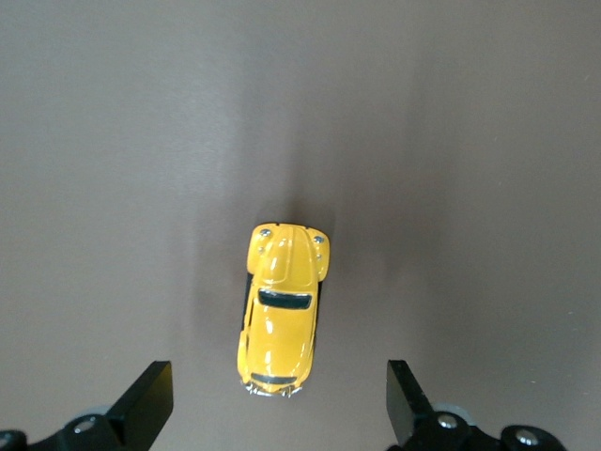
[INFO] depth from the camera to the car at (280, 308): 19.8 centimetres
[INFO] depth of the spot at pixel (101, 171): 20.7 centimetres
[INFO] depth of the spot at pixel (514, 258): 23.5 centimetres
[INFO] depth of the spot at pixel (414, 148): 21.8 centimetres
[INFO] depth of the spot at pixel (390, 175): 22.0 centimetres
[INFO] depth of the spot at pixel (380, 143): 21.6 centimetres
